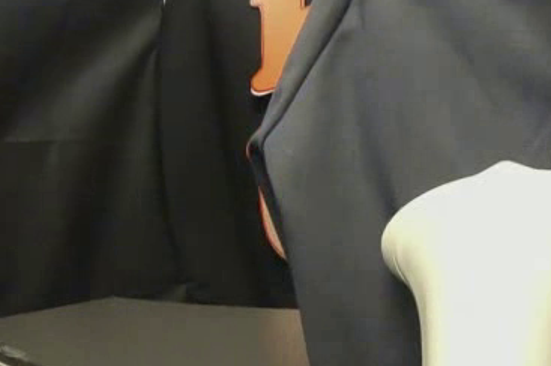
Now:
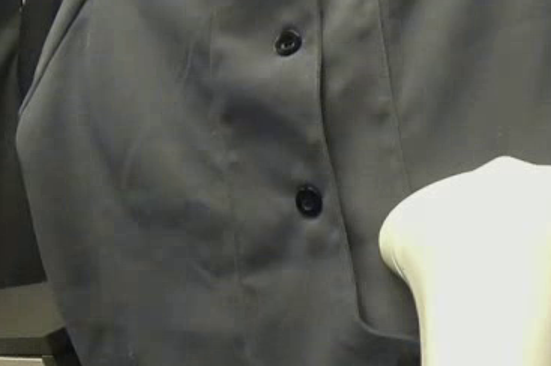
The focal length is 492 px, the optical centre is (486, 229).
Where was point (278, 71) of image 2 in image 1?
out of view
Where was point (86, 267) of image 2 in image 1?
[359, 355]
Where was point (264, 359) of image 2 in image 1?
out of view
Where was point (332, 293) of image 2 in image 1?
out of view
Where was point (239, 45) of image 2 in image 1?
out of view
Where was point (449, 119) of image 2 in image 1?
out of view
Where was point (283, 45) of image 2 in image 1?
out of view
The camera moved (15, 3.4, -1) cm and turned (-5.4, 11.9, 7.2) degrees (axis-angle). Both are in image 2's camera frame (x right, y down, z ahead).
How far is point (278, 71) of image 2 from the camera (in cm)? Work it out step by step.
Same point in image 1: out of view, so can't triangulate
Depth by eye ≈ 23.5 cm
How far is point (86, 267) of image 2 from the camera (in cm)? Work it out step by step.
Same point in image 1: (359, 355)
Lens distortion: too large to triangulate
Depth by eye ≈ 23.5 cm
